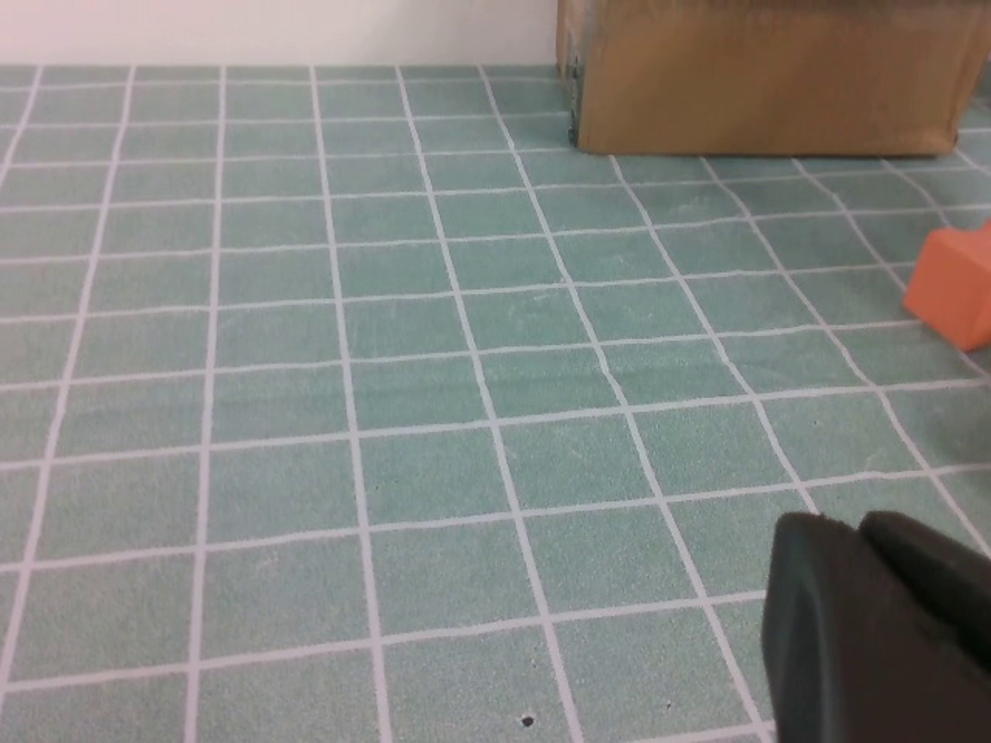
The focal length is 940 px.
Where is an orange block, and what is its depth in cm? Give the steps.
Pixel: (959, 282)
Endpoints: (947, 228), (947, 341)
Size in the image = 341 − 228 = 113 px
Real size ≈ 4.4 cm
Depth = focal length × real size ÷ size in the image = 940 × 4.4 ÷ 113 = 36.6 cm
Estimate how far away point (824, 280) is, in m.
0.408
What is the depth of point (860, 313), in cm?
39.2
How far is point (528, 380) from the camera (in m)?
0.348
